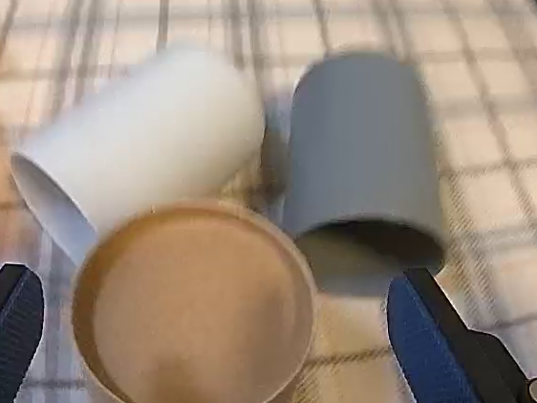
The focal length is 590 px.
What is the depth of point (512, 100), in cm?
35.1
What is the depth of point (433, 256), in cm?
23.8
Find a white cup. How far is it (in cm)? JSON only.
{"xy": [140, 143], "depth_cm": 23.4}
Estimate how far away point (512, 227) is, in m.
0.288
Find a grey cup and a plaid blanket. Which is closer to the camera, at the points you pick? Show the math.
Grey cup: at (365, 162), depth ≈ 22.9 cm
Plaid blanket: at (475, 80), depth ≈ 36.0 cm
Depths: 22.9 < 36.0
Closer to the camera: grey cup
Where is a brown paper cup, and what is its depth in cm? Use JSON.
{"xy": [195, 339], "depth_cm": 16.6}
